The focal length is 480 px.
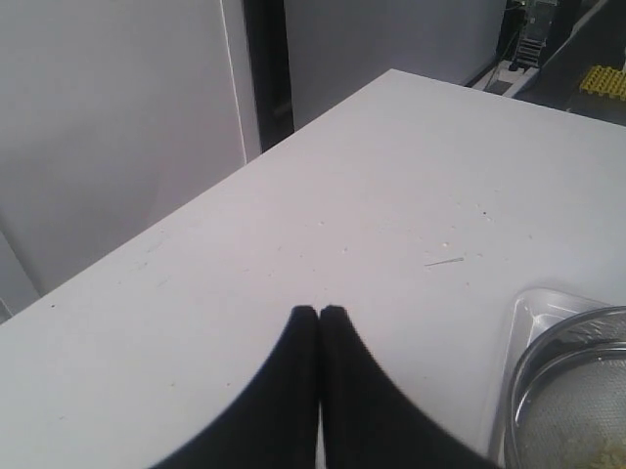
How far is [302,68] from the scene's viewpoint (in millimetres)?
1166

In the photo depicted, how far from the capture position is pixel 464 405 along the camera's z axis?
0.33m

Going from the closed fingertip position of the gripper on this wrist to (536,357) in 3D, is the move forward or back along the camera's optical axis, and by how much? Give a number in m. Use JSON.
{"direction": "forward", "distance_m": 0.196}

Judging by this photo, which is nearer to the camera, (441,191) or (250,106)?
(441,191)

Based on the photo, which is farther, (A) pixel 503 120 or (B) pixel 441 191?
(A) pixel 503 120

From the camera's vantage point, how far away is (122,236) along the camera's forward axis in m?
1.01

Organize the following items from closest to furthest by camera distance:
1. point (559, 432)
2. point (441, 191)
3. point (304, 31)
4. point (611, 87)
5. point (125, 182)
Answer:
point (559, 432), point (441, 191), point (125, 182), point (304, 31), point (611, 87)

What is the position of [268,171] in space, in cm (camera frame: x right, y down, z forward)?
(-5.0, -4.9, 56.3)

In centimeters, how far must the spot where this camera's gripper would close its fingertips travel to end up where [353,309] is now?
28.8

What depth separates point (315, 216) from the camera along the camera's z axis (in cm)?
49.4

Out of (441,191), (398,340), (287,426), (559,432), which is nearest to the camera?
(287,426)

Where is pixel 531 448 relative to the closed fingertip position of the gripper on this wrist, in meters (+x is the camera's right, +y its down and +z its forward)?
(0.135, 0.115, 0.183)

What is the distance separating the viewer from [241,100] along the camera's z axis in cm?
112.5

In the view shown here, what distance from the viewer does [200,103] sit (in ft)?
3.41

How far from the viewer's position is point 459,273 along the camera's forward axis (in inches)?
16.76

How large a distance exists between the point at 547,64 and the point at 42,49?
6.785 ft

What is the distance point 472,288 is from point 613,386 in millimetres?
119

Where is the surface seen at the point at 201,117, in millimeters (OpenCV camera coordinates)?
(-240, -209, 1056)

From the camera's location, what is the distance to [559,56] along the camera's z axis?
2222 mm

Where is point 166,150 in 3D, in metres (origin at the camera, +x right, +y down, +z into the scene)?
(-0.305, -0.131, 1.018)

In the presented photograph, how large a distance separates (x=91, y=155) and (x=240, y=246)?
0.56 meters

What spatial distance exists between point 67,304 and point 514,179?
460mm

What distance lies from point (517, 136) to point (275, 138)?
27.64 inches

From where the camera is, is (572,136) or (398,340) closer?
(398,340)

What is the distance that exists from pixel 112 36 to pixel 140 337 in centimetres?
64.1

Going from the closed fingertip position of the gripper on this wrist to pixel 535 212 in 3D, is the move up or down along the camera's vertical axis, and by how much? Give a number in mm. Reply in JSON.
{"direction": "up", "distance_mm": 32}

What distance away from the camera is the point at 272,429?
0.07 metres
